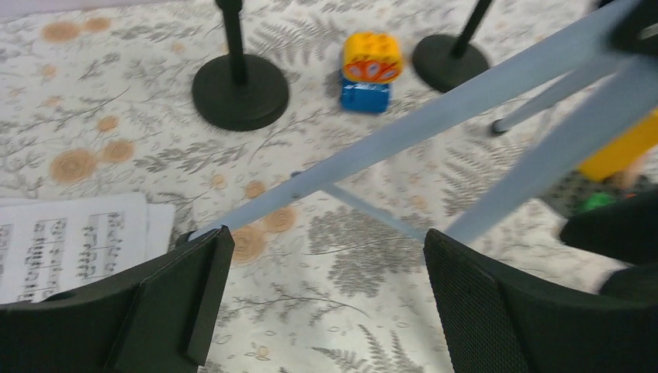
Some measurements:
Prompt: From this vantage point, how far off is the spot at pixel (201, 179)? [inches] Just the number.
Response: 12.9

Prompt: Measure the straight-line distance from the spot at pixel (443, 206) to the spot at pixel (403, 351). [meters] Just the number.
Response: 0.149

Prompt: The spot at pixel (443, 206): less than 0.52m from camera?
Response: Yes

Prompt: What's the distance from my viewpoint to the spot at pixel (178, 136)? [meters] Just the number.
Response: 0.349

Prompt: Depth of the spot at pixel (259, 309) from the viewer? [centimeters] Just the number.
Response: 27.6

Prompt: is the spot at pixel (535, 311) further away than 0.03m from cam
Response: Yes

